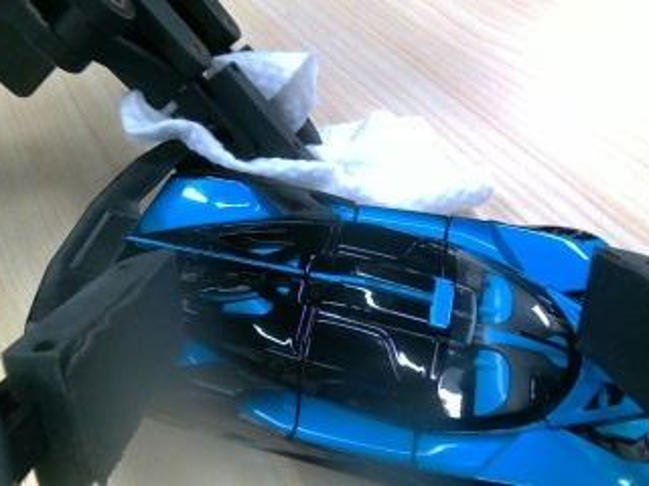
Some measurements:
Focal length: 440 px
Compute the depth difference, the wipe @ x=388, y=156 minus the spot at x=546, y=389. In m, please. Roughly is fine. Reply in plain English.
Looks like 0.06 meters.
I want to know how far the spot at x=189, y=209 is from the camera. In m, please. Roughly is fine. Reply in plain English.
The depth is 0.11 meters.
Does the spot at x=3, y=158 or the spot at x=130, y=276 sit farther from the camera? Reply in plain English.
That's the spot at x=3, y=158.
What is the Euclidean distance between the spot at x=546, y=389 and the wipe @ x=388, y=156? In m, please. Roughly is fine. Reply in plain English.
Somewhere around 0.09 meters.
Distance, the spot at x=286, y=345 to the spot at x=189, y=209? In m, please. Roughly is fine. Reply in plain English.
Around 0.05 meters.
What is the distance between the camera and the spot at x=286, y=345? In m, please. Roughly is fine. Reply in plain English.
0.09 meters from the camera.
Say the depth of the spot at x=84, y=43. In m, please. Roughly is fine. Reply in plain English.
Roughly 0.10 meters.
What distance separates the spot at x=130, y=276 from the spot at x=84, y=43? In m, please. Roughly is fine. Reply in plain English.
Around 0.06 meters, point to point.
